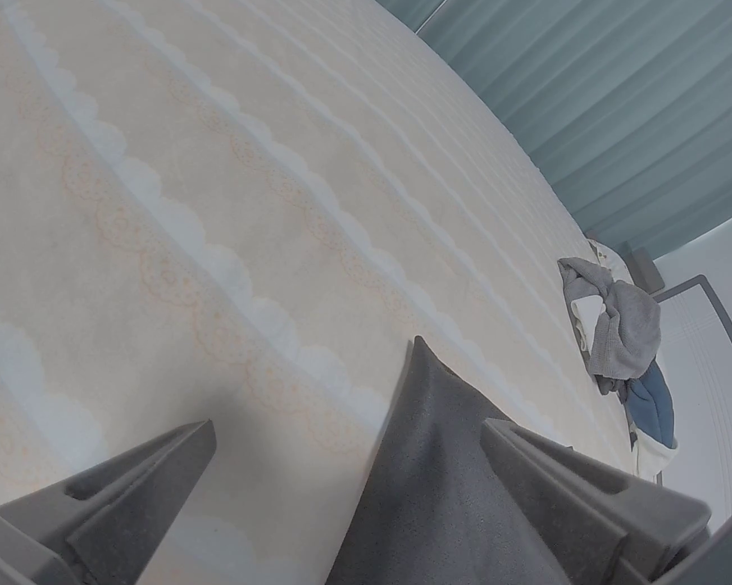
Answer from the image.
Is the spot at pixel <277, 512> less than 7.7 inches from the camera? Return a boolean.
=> true
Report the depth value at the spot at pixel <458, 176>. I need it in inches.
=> 12.3 inches.
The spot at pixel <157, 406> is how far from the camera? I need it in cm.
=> Roughly 7.4 centimetres.
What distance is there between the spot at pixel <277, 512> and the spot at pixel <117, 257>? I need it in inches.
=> 4.2 inches or so.
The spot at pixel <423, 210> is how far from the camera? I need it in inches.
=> The camera is 8.9 inches from the spot at pixel <423, 210>.
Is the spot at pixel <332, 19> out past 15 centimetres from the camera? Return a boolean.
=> true
